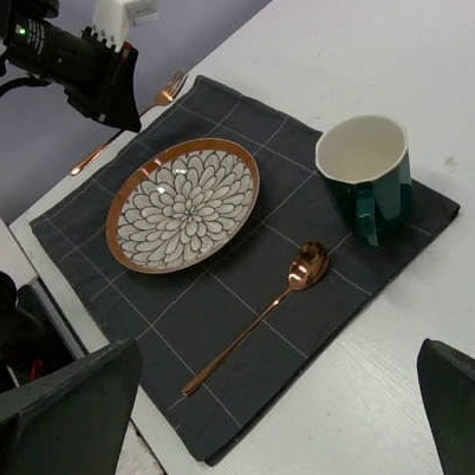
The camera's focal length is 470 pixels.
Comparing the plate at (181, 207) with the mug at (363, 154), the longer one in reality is the plate.
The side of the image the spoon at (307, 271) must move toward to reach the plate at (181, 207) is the left.
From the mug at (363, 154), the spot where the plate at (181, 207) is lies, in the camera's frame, 0.203 m left, 0.024 m down and 0.163 m forward.
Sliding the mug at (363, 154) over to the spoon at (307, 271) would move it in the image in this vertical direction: down.
